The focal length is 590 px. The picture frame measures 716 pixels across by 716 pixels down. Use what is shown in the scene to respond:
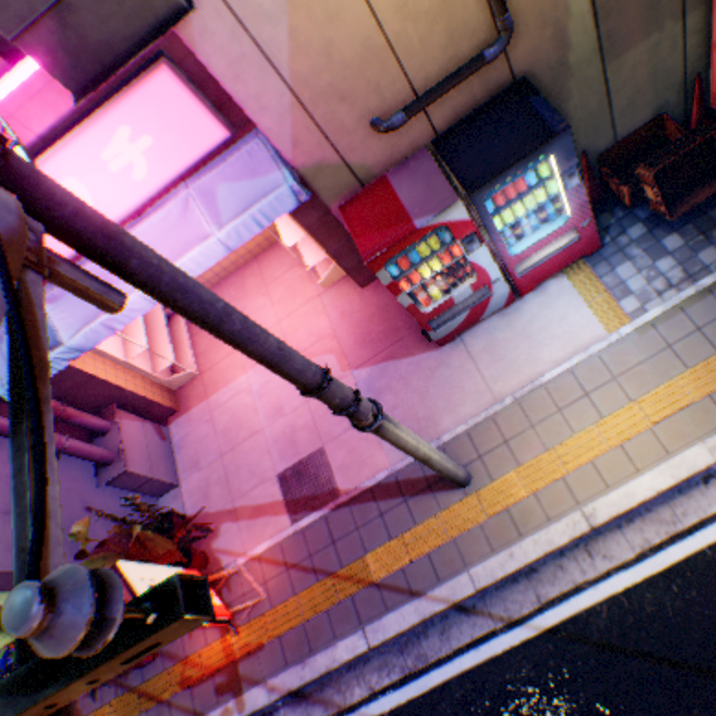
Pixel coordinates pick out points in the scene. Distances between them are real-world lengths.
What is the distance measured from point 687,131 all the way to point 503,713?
6.94 metres

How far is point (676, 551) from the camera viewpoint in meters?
5.47

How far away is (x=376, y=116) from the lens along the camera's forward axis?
18.7 ft

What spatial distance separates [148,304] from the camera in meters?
6.47

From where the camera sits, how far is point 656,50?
610cm

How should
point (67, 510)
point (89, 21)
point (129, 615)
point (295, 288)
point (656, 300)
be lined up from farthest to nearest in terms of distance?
point (295, 288), point (67, 510), point (656, 300), point (89, 21), point (129, 615)

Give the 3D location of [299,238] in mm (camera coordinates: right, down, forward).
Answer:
(-749, -1592, 8052)

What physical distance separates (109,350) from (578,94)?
6832mm

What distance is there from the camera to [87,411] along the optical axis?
340 inches

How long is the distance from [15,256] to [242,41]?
3.96 m

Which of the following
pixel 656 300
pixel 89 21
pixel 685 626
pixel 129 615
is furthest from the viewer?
pixel 656 300

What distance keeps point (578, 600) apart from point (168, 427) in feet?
20.9

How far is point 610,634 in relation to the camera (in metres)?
5.48

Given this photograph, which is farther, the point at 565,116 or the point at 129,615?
the point at 565,116

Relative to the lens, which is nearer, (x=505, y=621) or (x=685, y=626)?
(x=685, y=626)

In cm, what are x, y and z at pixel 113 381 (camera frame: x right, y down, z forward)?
(-327, 34, 835)

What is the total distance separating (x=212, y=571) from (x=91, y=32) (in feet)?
20.3

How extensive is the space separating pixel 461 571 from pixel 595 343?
296 centimetres

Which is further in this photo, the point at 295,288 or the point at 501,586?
the point at 295,288

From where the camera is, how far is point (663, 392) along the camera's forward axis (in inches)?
233

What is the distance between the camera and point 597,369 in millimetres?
6366

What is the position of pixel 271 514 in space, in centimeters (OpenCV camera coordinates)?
(-109, 204, 775)

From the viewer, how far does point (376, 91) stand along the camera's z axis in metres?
5.50
